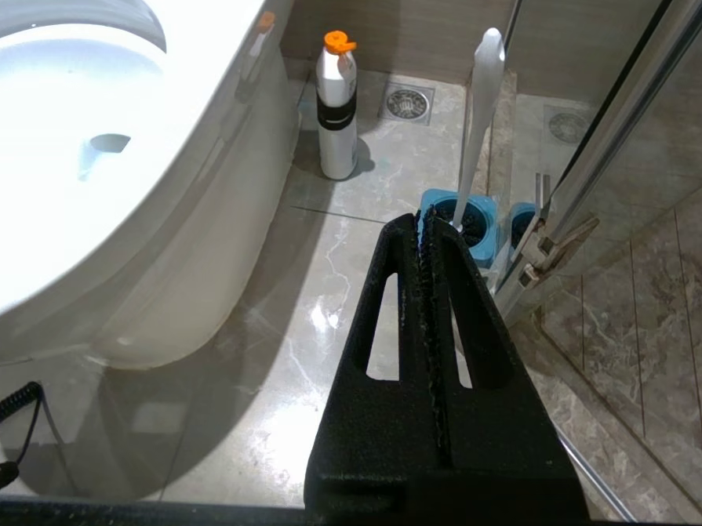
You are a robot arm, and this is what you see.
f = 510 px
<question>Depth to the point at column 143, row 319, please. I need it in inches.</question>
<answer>The camera is 24.4 inches from the point at column 143, row 319.</answer>
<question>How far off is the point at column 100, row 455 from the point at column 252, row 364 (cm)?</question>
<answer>Approximately 23.2 centimeters.</answer>
